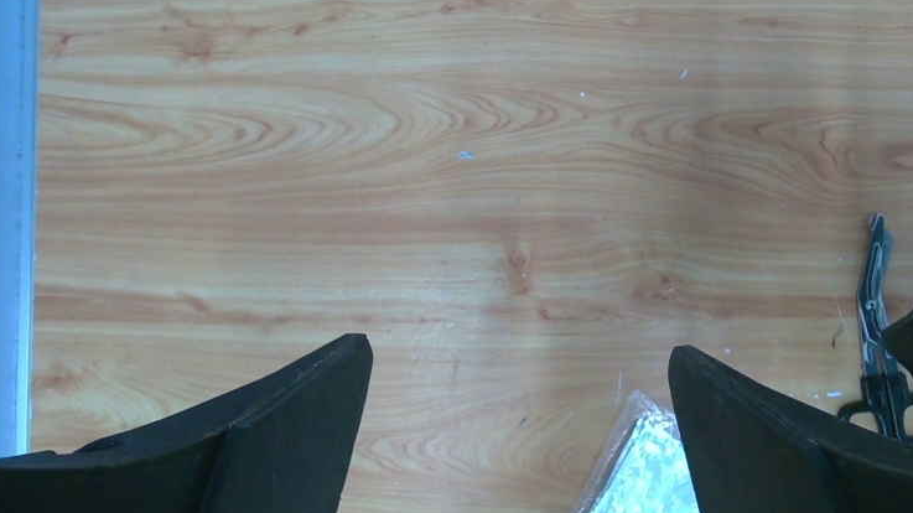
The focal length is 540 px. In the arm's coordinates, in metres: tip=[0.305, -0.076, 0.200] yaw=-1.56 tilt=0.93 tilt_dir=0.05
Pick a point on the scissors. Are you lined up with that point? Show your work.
Scissors: pixel (887, 397)
Spot straight below the gripper: (533, 332)
Offset right in the image ≈ 0.218 m
Offset up in the image ≈ -0.034 m
Image right, in the arm's axes = (cos(yaw), sin(yaw)) = (cos(-1.56), sin(-1.56)) = (0.011, -1.000)
Image up, in the arm's axes = (-sin(yaw), cos(yaw)) = (1.000, 0.011)
Move = offset right · image right + offset up · image up = 0.218 · (0.011, -1.000) + (-0.034) · (1.000, 0.011) = (-0.032, -0.218) m
Goal = tip + move = (0.305, -0.076) + (-0.032, -0.218) = (0.273, -0.294) m
Length of the move = √((-0.032)² + (-0.218)²) = 0.220 m
Lined up (within 0.02 m)? 0.220 ≥ 0.02, so no
